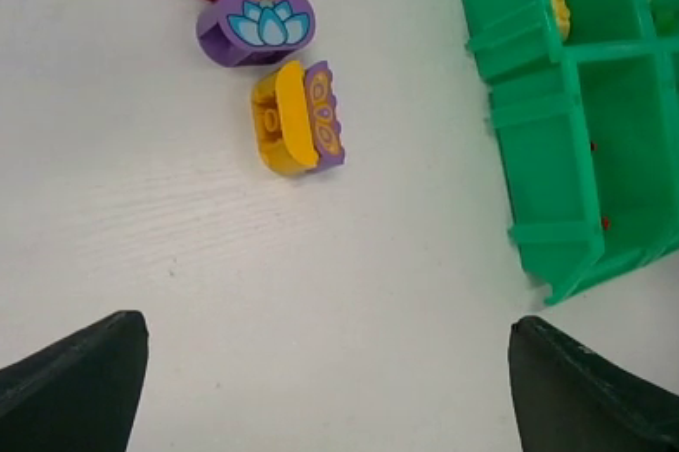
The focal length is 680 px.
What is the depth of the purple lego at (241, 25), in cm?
38.7
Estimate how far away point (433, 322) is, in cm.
47.2
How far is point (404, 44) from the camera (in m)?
0.477
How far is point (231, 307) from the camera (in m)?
0.387
